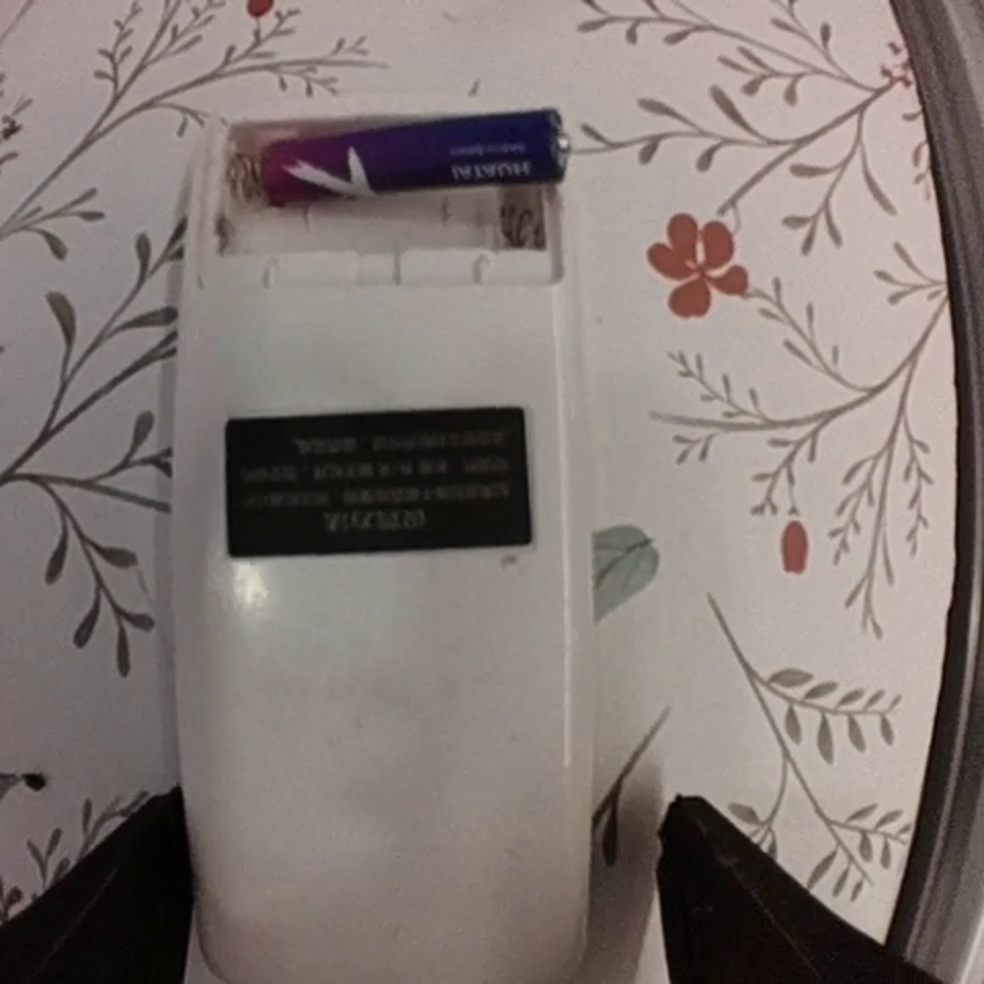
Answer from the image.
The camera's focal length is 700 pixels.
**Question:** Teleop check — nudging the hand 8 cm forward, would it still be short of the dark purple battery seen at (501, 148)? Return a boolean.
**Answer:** False

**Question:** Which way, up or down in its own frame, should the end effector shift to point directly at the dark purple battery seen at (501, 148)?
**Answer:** Up

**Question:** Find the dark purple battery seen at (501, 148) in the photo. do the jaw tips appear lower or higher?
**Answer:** Lower

